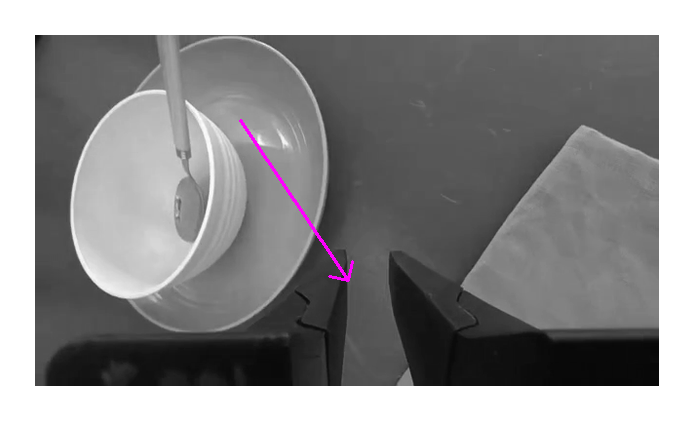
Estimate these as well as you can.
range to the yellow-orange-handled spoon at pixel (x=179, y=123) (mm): 214
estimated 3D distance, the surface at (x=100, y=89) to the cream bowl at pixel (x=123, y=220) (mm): 224
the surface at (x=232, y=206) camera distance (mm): 219
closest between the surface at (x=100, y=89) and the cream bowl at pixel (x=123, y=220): cream bowl at pixel (x=123, y=220)
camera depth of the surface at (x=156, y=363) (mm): 35
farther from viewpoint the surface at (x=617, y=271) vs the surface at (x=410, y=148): surface at (x=410, y=148)
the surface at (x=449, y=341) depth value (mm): 63
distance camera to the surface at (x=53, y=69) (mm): 427
